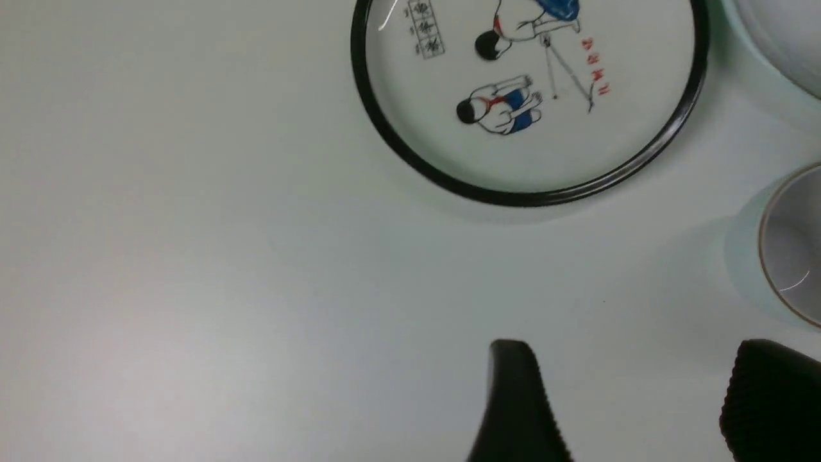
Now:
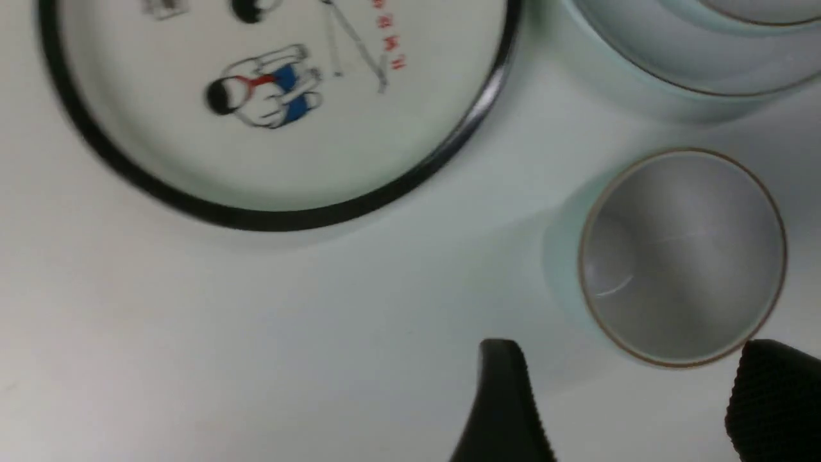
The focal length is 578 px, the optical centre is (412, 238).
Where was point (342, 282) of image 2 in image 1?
[545, 256]
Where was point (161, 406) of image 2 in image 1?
[404, 332]
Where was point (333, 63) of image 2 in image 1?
[552, 89]
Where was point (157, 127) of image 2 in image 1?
[422, 131]
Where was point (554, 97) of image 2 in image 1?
[737, 120]
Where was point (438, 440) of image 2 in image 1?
[615, 392]
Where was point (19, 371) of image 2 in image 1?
[313, 294]
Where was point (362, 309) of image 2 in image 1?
[559, 278]
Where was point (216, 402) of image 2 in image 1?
[443, 334]
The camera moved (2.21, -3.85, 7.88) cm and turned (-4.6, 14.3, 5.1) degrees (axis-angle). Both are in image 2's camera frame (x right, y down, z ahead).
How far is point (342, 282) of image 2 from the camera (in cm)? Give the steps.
Same point in image 1: (545, 256)
Lens distortion: small
Corrected for the turn = (545, 256) rotated by (4.6, -14.3, -5.1) degrees = (398, 204)
Shift in y = 204 - 282 = -78 px
Pixels from centre = 204 - 238 = -34 px
Depth = (focal length * move down - pixels from centre * move ahead) / shift = (578 * (-3.85) - (-34) * 7.88) / (-78) = (-2225.3 - (-267.92)) / (-78) = -1957.38 / (-78) = 25.1 cm
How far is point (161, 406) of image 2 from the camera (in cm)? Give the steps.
Same point in image 1: (404, 332)
Lens distortion: small
Corrected for the turn = (404, 332) rotated by (4.6, -14.3, -5.1) degrees = (264, 294)
Shift in y = 294 - 406 = -112 px
Pixels from centre = 294 - 238 = 56 px
Depth = (focal length * move down - pixels from centre * move ahead) / shift = (578 * (-3.85) - 56 * 7.88) / (-112) = (-2225.3 - 441.28) / (-112) = -2666.58 / (-112) = 23.8 cm
